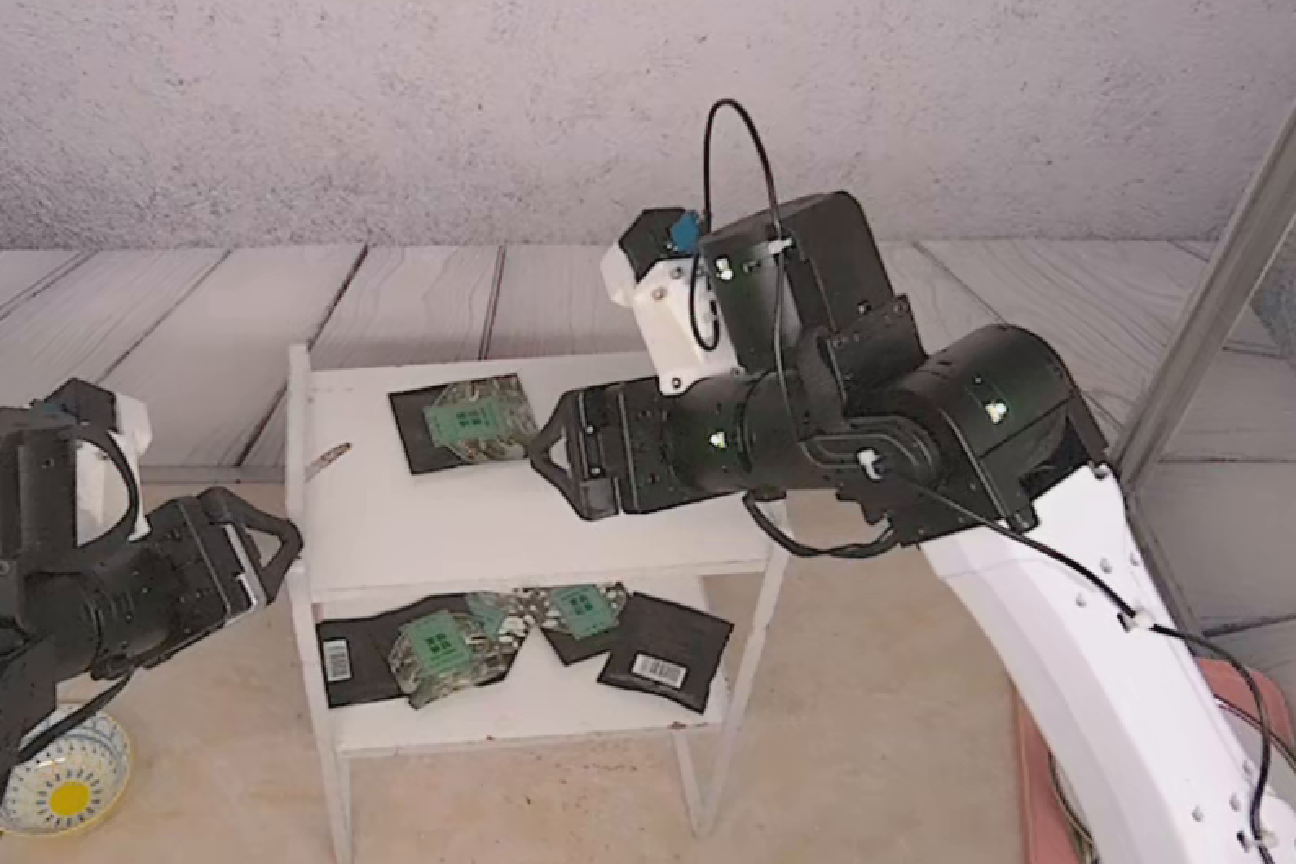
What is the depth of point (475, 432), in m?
0.792
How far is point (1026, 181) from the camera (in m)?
1.039
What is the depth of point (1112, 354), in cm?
117.4
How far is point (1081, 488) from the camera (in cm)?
47.4
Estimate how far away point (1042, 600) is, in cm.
46.4
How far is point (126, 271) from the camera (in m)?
1.101
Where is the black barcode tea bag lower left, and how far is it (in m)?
(352, 656), 0.891 m
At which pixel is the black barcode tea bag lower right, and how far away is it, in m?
(656, 649), 0.892 m
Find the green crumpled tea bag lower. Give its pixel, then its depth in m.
(468, 644), 0.887 m
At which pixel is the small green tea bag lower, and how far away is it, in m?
(581, 621), 0.908 m
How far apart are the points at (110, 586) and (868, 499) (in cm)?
34.0
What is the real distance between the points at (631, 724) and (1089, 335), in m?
0.652
